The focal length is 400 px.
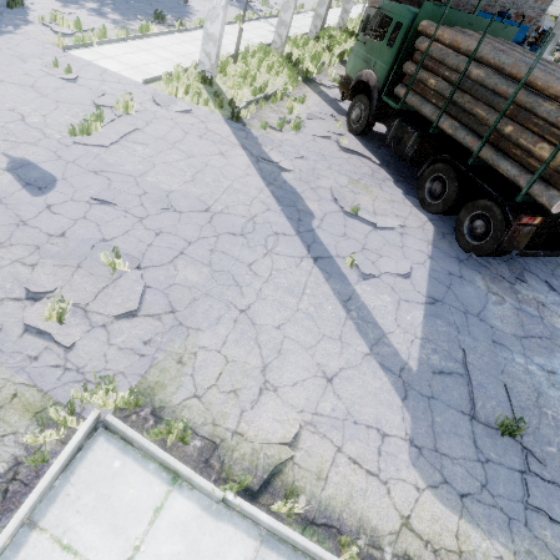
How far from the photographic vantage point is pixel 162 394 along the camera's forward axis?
4.78 meters

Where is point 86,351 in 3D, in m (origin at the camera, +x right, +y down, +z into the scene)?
(-2.43, 0.88, 4.87)

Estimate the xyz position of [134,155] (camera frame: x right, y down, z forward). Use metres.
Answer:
(-3.26, -2.79, 8.50)

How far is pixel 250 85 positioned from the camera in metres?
14.1

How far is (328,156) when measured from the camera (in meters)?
11.4

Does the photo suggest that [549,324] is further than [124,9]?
No

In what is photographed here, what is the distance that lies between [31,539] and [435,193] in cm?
1001

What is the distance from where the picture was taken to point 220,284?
252 inches

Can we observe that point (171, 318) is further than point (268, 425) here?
Yes

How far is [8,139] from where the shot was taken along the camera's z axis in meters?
7.59

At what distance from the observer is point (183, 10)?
20622mm

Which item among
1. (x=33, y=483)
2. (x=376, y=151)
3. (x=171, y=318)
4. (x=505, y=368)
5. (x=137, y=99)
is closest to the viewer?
(x=33, y=483)

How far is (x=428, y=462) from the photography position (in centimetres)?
525

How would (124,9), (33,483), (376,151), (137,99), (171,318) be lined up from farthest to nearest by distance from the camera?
(124,9) > (376,151) > (137,99) > (171,318) > (33,483)

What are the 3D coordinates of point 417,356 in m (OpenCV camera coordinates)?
(2.12, 1.17, 6.55)

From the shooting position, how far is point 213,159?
9386mm

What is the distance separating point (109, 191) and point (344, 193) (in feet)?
18.2

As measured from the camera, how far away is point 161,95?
11085mm

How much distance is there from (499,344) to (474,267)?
2250 mm

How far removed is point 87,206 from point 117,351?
10.4 feet

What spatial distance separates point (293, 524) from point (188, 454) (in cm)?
128

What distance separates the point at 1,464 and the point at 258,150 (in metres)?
8.71

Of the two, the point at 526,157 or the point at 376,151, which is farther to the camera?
the point at 376,151
